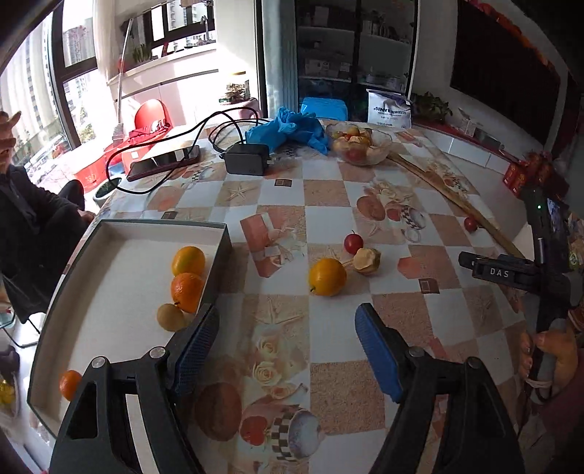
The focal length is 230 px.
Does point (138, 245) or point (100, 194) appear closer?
point (138, 245)

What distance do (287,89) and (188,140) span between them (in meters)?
1.14

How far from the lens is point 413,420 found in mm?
42

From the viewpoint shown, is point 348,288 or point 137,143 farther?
point 137,143

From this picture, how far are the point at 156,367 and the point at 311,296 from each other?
162mm

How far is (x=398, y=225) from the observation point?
268 mm

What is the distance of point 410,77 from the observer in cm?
114.9

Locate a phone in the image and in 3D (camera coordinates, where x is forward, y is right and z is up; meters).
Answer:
(164, 162), at (0.378, -0.243, 0.172)

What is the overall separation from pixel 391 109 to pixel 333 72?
54.2 centimetres

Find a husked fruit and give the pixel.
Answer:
(367, 261)

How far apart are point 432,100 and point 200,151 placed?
206.0cm

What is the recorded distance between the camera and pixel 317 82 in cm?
138.3

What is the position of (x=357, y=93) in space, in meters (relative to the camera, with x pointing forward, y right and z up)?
(1.376, 0.548, 1.207)

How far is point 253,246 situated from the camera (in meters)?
0.25

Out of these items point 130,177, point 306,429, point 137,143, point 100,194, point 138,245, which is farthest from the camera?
point 137,143

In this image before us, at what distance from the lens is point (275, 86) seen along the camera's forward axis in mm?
1152

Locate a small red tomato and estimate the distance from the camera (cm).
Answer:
(353,243), 22.9 cm

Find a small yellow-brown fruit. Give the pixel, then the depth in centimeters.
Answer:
(170,317), 16.9 centimeters

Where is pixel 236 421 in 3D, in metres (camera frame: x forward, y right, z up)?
(0.135, -0.039, -0.136)

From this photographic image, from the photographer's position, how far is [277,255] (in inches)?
9.43

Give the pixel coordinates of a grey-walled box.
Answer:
[110, 288]

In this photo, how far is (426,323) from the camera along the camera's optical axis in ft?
0.60

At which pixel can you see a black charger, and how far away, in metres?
[246,159], 0.321 metres
